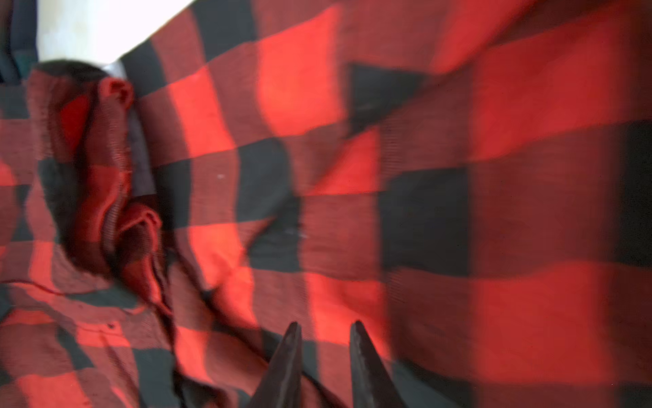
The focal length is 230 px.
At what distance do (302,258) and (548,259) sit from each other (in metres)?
0.095

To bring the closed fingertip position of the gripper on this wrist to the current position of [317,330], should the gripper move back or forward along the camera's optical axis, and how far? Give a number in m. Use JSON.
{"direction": "forward", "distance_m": 0.022}

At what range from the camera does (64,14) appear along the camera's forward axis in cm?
18.6

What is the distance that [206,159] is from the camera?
13.0cm

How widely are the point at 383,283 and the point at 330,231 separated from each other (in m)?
0.032

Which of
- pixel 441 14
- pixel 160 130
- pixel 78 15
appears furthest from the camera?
pixel 78 15

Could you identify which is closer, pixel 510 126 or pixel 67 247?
pixel 510 126

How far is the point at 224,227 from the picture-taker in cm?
12.9

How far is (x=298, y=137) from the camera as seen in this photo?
0.347 ft

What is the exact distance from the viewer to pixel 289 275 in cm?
11.9

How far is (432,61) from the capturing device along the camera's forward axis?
3.22 inches

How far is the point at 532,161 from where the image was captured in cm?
7.7

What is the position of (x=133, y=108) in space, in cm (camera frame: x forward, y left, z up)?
(14.6, 12.2, 5.7)

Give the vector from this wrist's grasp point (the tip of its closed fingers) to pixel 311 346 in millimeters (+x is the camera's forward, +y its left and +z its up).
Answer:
(25, 5, -19)

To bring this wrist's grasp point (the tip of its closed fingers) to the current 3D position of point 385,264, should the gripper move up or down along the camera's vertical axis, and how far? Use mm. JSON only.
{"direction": "up", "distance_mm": 25}

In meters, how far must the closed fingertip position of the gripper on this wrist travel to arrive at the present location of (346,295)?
0.021

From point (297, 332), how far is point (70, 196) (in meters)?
0.145

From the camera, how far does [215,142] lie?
12.6cm

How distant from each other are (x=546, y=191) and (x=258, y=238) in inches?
4.81

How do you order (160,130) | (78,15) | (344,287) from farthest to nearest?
(78,15) > (160,130) > (344,287)

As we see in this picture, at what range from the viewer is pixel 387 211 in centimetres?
9.9

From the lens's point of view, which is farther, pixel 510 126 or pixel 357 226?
pixel 357 226

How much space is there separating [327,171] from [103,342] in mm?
202

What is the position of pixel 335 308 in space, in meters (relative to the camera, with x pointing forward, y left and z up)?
(0.111, -0.006, -0.048)

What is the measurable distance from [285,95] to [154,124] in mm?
98

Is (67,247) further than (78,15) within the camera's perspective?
No

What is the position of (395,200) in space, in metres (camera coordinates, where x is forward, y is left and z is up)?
(0.097, -0.030, 0.001)
